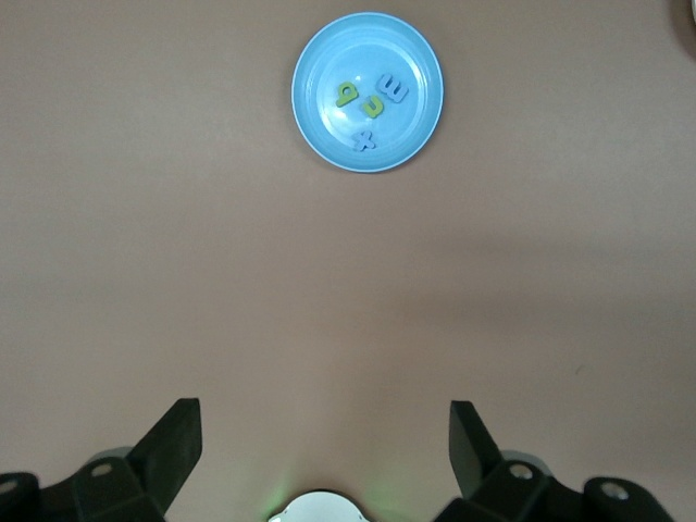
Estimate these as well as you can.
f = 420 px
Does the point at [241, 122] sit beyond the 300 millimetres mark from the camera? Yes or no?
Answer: yes
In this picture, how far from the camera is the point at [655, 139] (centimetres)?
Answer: 57.4 centimetres
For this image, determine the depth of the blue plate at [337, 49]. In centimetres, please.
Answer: 55.5 centimetres
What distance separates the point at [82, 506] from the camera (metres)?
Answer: 0.092 metres
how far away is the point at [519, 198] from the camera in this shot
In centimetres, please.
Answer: 59.6 centimetres
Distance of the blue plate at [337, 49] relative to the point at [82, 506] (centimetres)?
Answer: 57.6 centimetres
